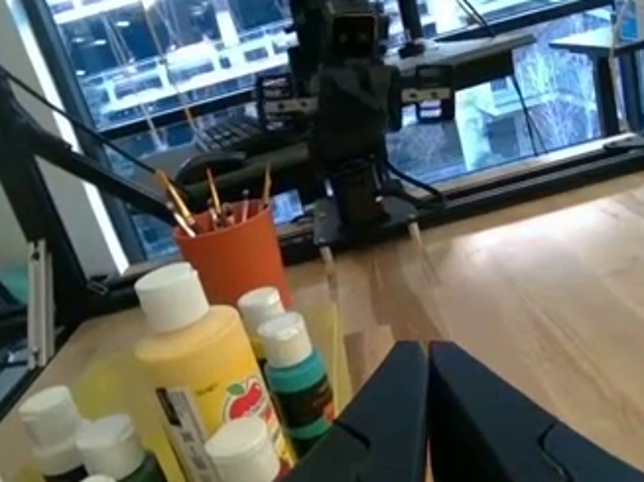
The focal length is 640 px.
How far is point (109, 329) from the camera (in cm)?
72.4
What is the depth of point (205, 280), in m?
0.525
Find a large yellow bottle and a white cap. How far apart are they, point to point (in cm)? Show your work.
Large yellow bottle: pixel (195, 359), depth ≈ 27.2 cm
White cap: pixel (174, 303), depth ≈ 27.2 cm
Difference in the image plane ≈ 2.5 cm
Depth difference = 27.2 − 27.2 = 0.0 cm
Straight-line distance = √(difference in the image plane² + depth difference²) = √(2.5² + 0.0²) = 2.5 cm
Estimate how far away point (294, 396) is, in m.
0.360
